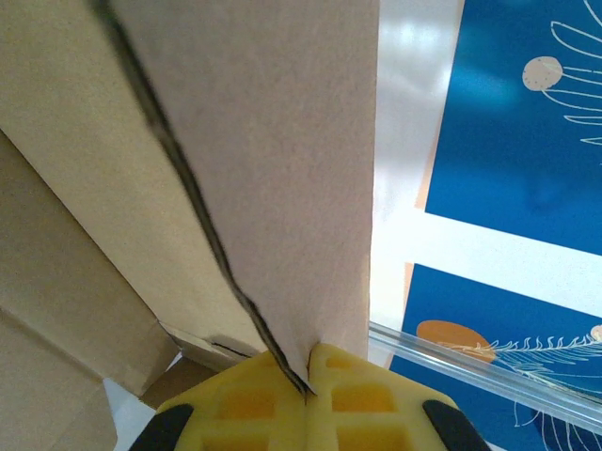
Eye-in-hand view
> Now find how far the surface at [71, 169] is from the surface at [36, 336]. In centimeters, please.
Roughly 9.5 centimeters.
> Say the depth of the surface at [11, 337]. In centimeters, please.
Roughly 17.5 centimeters.
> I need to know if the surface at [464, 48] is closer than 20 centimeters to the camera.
No.
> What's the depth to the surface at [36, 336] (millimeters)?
Roughly 186 millimeters.
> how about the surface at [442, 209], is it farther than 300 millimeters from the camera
Yes.
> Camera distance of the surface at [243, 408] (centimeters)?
Roughly 7.0 centimeters.
